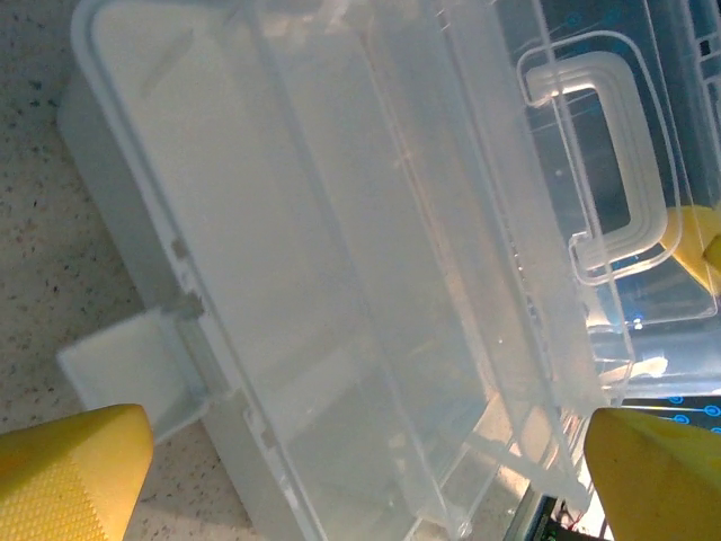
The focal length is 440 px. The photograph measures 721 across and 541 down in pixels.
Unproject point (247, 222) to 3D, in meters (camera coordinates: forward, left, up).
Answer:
(0.260, 0.067, 0.028)

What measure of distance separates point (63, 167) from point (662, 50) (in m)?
0.597

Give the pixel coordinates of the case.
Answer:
(337, 258)

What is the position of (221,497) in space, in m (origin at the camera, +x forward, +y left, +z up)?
(0.226, 0.072, -0.118)

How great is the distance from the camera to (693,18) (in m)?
0.470

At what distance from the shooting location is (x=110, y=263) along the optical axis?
0.206 metres

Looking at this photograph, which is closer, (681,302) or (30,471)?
(30,471)

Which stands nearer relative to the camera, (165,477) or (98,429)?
(98,429)

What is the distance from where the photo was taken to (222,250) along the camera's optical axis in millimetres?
244

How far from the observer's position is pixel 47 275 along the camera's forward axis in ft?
0.615

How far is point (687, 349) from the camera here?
58.0 centimetres

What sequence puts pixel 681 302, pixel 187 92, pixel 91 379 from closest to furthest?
pixel 91 379 → pixel 187 92 → pixel 681 302

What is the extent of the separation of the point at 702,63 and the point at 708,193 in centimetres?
14.3

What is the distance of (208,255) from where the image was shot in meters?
0.238

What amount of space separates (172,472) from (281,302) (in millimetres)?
106

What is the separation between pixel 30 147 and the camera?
0.190 m

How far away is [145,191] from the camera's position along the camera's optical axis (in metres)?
0.147
